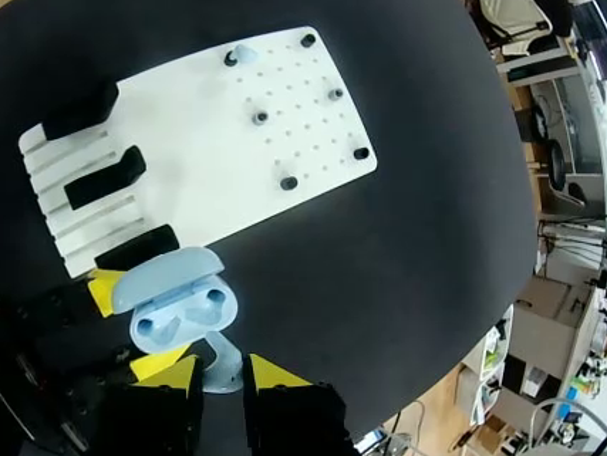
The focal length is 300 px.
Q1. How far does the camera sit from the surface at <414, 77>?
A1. 0.316 m

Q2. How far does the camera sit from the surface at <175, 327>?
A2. 0.115 m

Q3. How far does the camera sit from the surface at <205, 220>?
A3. 0.231 m

